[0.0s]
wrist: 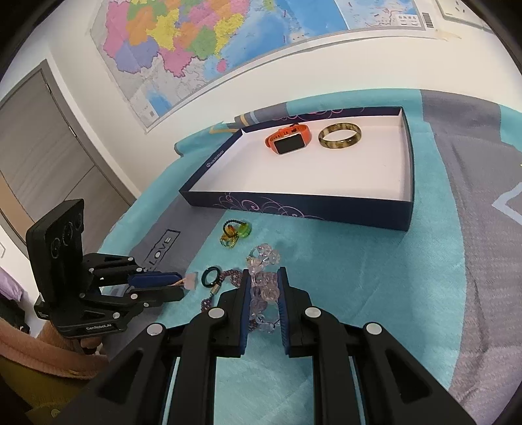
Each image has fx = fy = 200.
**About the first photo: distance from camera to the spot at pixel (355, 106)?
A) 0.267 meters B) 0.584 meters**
A

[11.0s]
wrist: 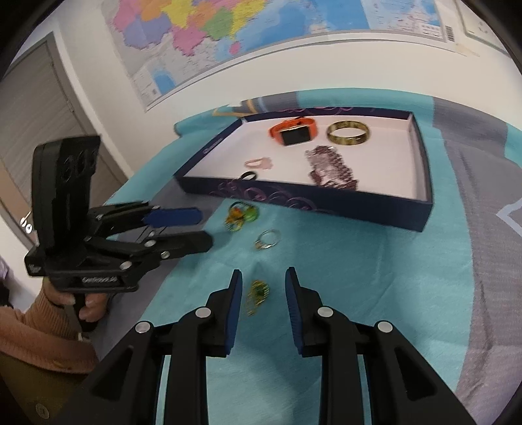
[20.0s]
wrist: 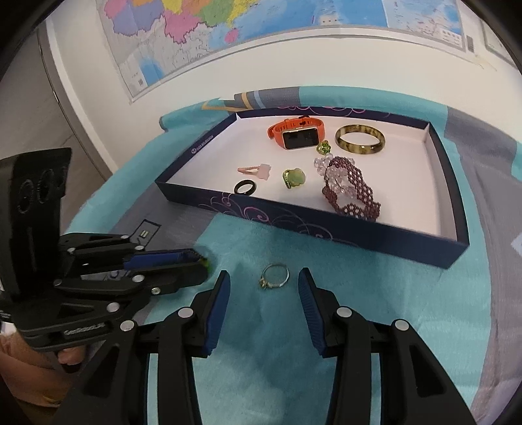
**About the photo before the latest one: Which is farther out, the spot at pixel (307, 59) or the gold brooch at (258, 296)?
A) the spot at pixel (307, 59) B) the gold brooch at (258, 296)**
A

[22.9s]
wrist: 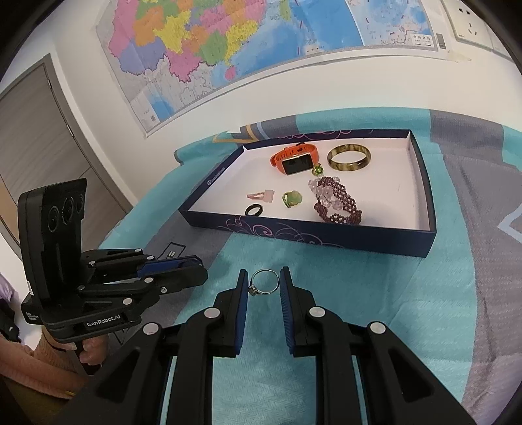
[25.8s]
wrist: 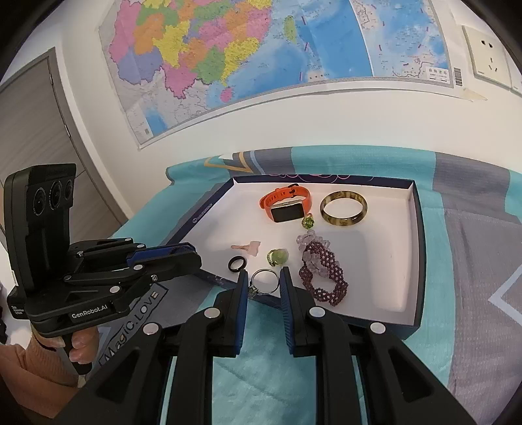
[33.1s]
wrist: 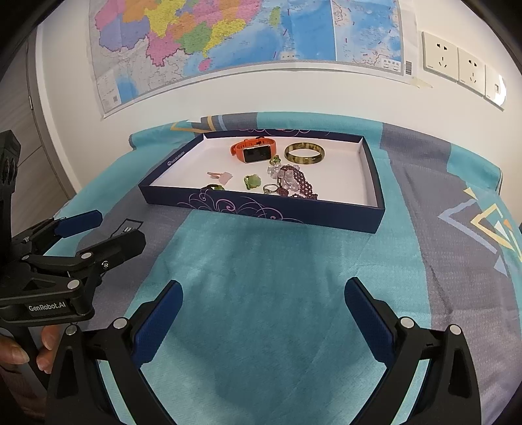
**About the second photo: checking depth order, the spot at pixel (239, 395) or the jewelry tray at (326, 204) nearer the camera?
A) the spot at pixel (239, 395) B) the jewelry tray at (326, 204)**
A

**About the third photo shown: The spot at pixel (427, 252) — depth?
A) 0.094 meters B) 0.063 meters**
A

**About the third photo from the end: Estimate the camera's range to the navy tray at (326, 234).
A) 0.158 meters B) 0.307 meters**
A

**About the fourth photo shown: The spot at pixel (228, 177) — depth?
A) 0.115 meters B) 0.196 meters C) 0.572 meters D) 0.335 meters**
D

